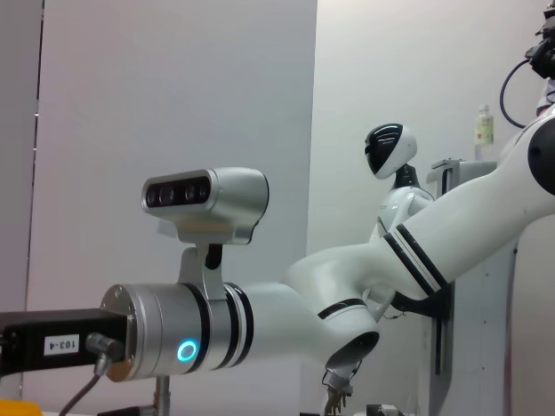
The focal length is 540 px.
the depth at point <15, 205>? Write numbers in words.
seventy-six centimetres
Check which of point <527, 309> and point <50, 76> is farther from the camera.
point <527, 309>
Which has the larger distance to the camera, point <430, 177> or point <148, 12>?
point <430, 177>
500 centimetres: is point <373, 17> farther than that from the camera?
no
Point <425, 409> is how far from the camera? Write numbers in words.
two hundred three centimetres
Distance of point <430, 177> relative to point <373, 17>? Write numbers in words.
ninety-two centimetres
